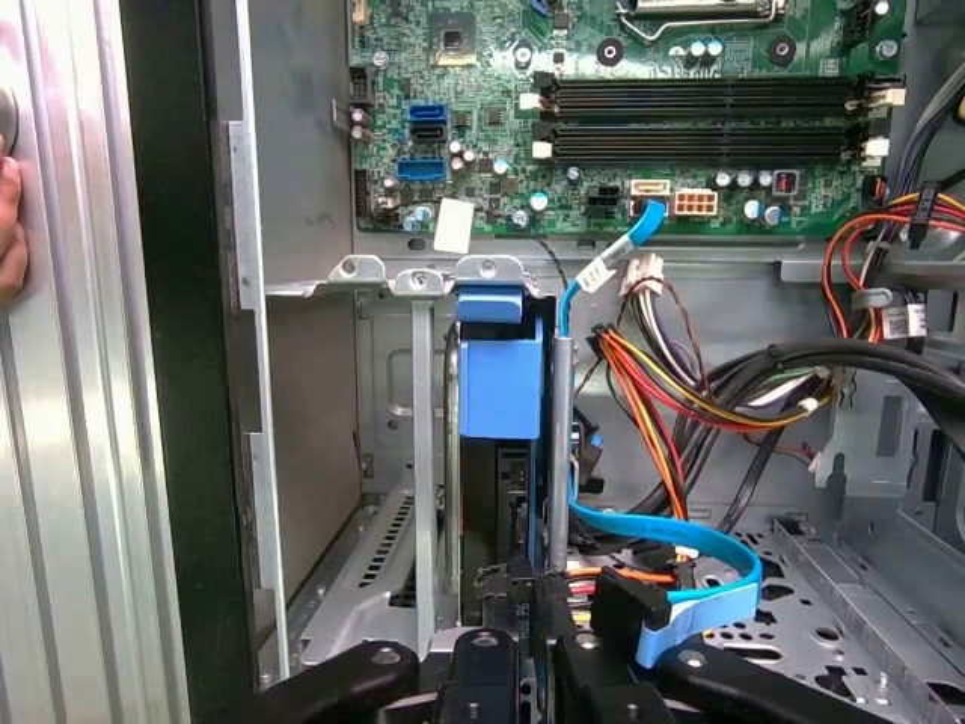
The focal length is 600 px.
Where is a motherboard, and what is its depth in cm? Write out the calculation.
Pixel: (551, 113)
Edge pixels: (349, 119), (888, 119)
Span in the image = 888 - 349 = 539 px
Physical span ≈ 23.7 cm
Distance from the camera = focal length * physical span / span in the image = 600 * 23.7 / 539 = 26.4 cm
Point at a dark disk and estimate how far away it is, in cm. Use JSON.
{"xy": [611, 49], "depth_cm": 27.0}
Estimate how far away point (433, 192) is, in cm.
28.9
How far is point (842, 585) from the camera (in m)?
0.265
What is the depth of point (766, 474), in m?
0.314
